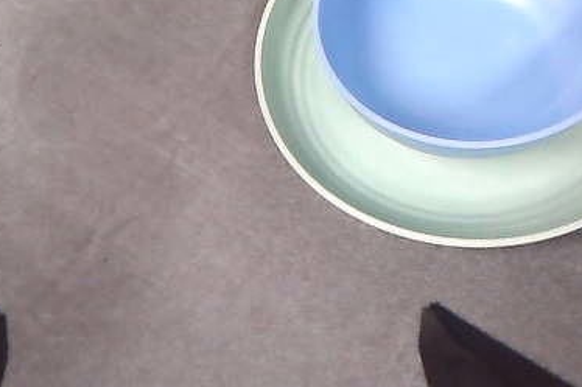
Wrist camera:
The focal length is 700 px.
- Would the gripper be moving toward the green plate near 537,193 if it traveled left? Write 1 for yes and 0 for no.
= 0
- Which sideways direction is toward the blue bowl near 483,8 for the gripper, left or right?
= right
- The blue bowl near 483,8 doesn't move. Which direction in the frame, up or down, does the green plate near 537,193 have to travel to reach it?
= up
